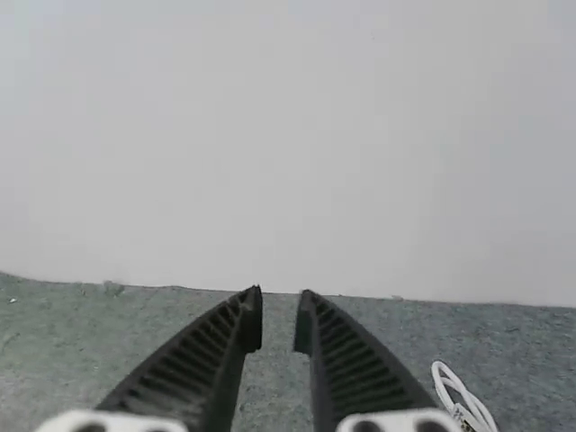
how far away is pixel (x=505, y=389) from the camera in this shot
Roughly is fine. ~0.40 m.
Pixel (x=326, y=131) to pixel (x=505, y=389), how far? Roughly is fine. ~0.32 m.
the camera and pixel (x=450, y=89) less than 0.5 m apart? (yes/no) Yes.
